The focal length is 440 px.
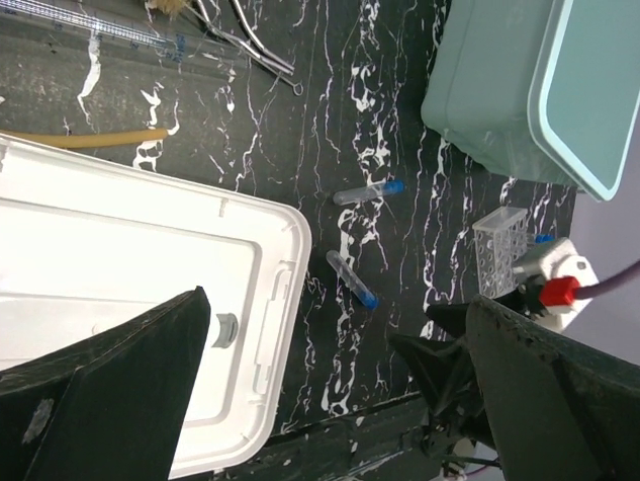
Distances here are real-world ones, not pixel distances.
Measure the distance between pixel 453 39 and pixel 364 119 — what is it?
0.432 feet

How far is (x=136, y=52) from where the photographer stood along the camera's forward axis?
0.286 metres

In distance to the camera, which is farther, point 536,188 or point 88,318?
point 536,188

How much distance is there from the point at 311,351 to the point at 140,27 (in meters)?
0.297

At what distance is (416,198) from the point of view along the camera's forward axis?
0.478m

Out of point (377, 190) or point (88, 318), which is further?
point (377, 190)

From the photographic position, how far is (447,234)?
524mm

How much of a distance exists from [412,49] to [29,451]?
0.456m

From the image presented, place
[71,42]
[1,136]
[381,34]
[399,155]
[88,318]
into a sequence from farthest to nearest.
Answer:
[399,155]
[381,34]
[88,318]
[71,42]
[1,136]

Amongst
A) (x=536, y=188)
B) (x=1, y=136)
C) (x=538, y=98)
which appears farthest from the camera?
(x=536, y=188)

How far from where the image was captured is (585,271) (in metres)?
0.275

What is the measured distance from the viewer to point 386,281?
1.536 ft

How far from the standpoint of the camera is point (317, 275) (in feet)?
1.341

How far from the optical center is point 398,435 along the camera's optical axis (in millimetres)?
527

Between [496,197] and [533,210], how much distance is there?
0.371 ft

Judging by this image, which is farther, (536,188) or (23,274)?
(536,188)

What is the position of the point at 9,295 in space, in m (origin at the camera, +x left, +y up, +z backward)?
(0.181, -0.032, -0.262)

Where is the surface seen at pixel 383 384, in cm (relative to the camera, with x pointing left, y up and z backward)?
(-7.3, -16.4, -49.3)

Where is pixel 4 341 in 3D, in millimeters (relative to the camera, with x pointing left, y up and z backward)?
(186, -60, -263)

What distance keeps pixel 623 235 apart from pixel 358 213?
0.548 m

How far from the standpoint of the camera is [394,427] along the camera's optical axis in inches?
20.48

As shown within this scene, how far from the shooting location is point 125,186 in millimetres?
289

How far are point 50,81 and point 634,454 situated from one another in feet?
1.021
